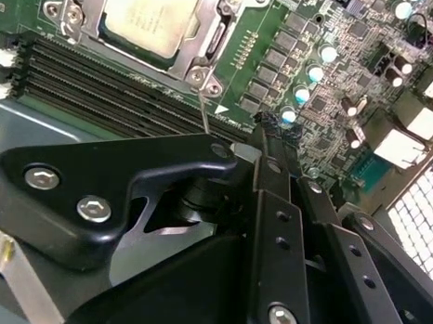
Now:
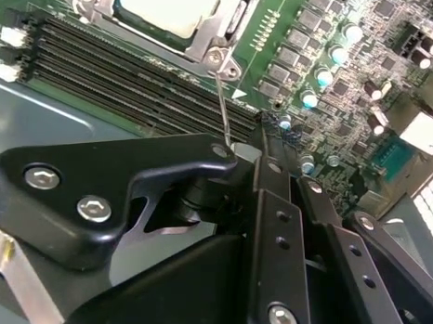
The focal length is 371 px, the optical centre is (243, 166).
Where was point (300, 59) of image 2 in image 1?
[279, 77]
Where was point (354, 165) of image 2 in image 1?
[334, 177]
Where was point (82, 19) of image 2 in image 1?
[69, 39]
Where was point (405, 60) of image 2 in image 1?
[379, 78]
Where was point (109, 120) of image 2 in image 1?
[97, 134]
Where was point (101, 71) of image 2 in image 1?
[89, 87]
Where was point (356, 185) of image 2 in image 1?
[335, 196]
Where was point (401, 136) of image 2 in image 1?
[376, 150]
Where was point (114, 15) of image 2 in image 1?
[100, 36]
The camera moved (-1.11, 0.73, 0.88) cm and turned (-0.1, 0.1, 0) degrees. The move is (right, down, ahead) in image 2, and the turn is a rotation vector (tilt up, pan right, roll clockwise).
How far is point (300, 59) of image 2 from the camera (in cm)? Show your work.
In image 1: (279, 77)
Lens distortion: small
With the camera's turn undone = (279, 77) rotated by (0.1, -0.1, 0) degrees = (278, 76)
Parallax in x = 278 - 300 = -22 px
Pixels from centre = 278 - 243 = 35 px
Depth = (focal length * move right - pixels from centre * move ahead) / parallax = (371 * (-1.11) - 35 * 0.88) / (-22) = (-411.81 - 30.8) / (-22) = -442.61 / (-22) = 20.1 cm
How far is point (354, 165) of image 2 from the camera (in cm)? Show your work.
In image 1: (334, 177)
Lens distortion: small
With the camera's turn undone = (334, 177) rotated by (0.1, -0.1, 0) degrees = (333, 176)
Parallax in x = 333 - 354 = -21 px
Pixels from centre = 333 - 243 = 90 px
Depth = (focal length * move right - pixels from centre * move ahead) / parallax = (371 * (-1.11) - 90 * 0.88) / (-21) = (-411.81 - 79.2) / (-21) = -491.01 / (-21) = 23.4 cm
